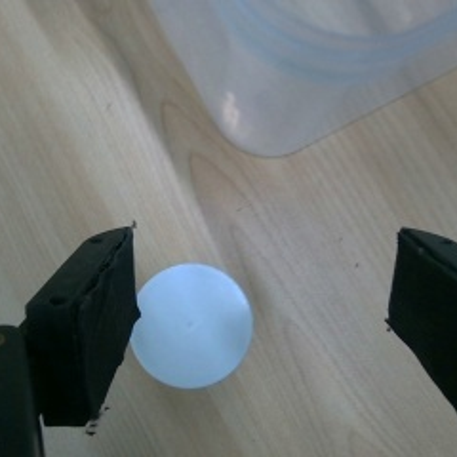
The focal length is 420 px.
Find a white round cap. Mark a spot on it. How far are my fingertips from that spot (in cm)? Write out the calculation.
Where the fingertips would meet: pixel (260, 252), depth ~ 11.2 cm
White round cap: pixel (193, 328), depth ~ 13.6 cm
Ahead = object depth - fingertip depth = 13.6 - 11.2 = 2.4 cm
Right of the fingertips ~ -2.0 cm
Down from the fingertips ~ 2.6 cm
Distance = sqrt(ahead**2 + right**2 + down**2) = sqrt(2.4**2 + (-2.0)**2 + 2.6**2) = 4.1 cm
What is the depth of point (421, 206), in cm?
20.2
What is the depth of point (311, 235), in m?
0.195
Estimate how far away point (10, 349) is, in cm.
6.5
